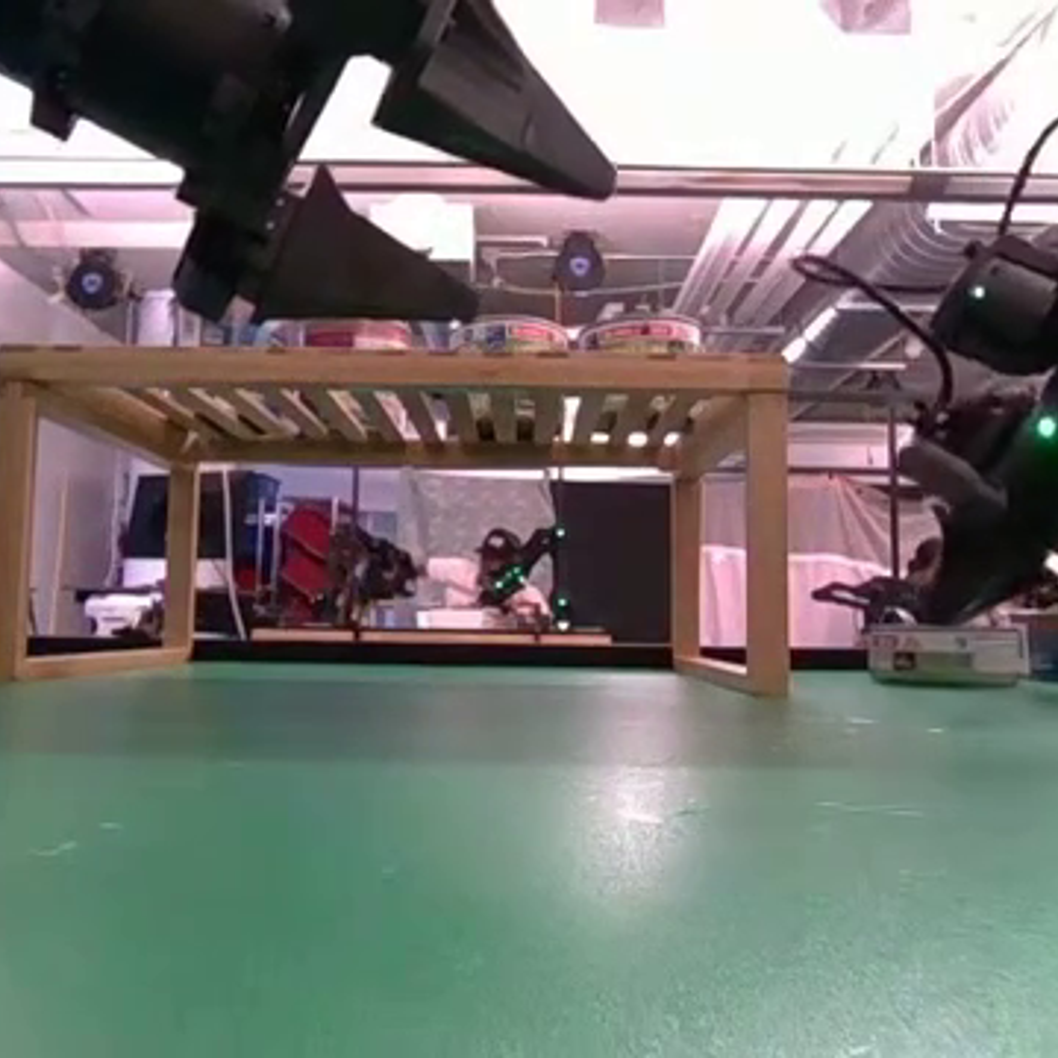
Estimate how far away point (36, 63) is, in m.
0.244
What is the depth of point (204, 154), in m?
0.262
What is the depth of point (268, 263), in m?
0.323
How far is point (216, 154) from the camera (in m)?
0.261
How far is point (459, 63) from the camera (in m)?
0.246
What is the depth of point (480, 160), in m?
0.253
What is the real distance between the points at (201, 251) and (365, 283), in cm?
5.4
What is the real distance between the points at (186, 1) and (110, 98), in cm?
3.2
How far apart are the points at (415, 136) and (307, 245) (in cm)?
9.7
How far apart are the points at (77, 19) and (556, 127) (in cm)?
12.1
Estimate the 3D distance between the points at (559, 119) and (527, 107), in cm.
1.3
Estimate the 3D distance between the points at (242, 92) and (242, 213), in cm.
5.6
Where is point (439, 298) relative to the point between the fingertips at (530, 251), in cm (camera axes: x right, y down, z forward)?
-3.2, 0.9, 2.7
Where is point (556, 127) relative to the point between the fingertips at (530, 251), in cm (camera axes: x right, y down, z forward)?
0.7, -1.9, -5.1
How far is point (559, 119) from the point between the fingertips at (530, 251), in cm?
5.5
